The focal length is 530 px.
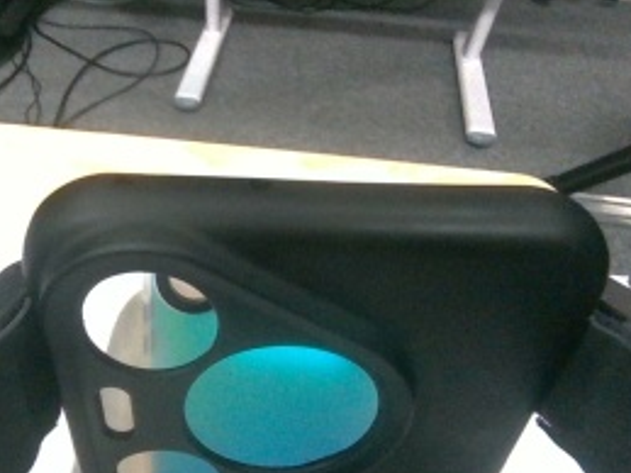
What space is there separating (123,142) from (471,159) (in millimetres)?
1154

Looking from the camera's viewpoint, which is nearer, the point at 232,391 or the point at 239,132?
the point at 232,391

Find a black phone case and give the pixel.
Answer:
(308,362)

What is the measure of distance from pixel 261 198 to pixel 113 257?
0.068 feet

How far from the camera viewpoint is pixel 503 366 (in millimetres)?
81

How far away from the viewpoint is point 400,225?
0.228 feet

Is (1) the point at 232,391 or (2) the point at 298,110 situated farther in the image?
(2) the point at 298,110

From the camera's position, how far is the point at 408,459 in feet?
0.289

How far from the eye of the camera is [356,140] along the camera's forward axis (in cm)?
136.4

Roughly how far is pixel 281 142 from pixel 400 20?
0.728 meters

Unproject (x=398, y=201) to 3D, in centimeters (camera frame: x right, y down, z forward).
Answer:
(1.0, -0.5, 7.1)

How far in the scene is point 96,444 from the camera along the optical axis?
8.1 cm

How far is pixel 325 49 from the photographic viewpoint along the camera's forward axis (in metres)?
1.609

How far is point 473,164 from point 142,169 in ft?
3.774

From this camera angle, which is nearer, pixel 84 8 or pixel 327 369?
pixel 327 369

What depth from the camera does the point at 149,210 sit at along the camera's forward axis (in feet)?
0.215

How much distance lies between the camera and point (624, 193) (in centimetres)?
136.7

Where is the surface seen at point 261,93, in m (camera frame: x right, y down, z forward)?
(-0.149, -0.386, 1.436)
